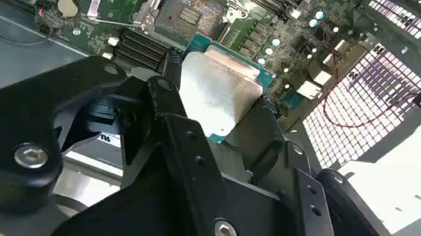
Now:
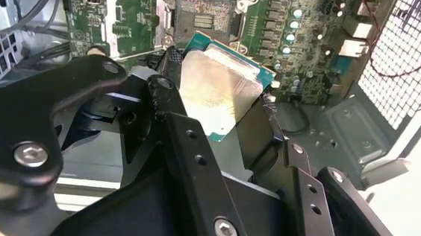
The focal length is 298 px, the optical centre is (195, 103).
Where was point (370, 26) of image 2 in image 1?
[329, 76]
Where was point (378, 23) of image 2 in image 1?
[338, 76]
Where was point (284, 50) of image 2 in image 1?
hidden
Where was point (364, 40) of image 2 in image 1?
[320, 87]
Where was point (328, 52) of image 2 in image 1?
[287, 86]
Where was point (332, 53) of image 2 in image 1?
[290, 88]
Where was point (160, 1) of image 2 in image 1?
out of view
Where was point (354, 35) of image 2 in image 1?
[314, 79]
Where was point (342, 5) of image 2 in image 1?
[313, 50]
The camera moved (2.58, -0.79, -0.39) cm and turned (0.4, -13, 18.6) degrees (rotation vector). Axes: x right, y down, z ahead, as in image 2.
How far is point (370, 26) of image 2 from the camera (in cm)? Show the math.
In image 1: (329, 76)
Lens distortion: small
Corrected for the turn = (329, 76) rotated by (-0.4, 13, -18.6) degrees = (401, 16)
Parallax in x = 401 - 370 = 31 px
Pixels from centre = 401 - 195 = 206 px
Depth = (focal length * move right - pixels from centre * move ahead) / parallax = (298 * 2.58 - 206 * (-0.39)) / 31 = (768.84 - (-80.34)) / 31 = 849.18 / 31 = 27.4 cm
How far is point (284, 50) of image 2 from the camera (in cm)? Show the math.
In image 1: hidden, so can't triangulate
Depth ≈ 31.4 cm
